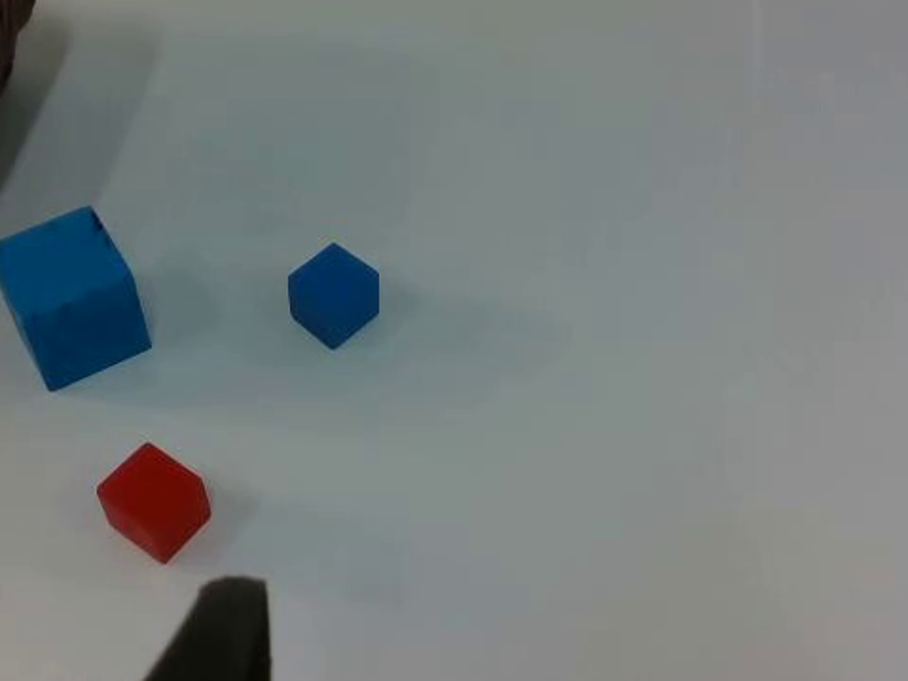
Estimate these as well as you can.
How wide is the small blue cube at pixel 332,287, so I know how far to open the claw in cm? 3.9 cm
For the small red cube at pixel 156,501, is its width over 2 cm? yes
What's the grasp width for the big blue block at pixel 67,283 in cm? 4.9 cm
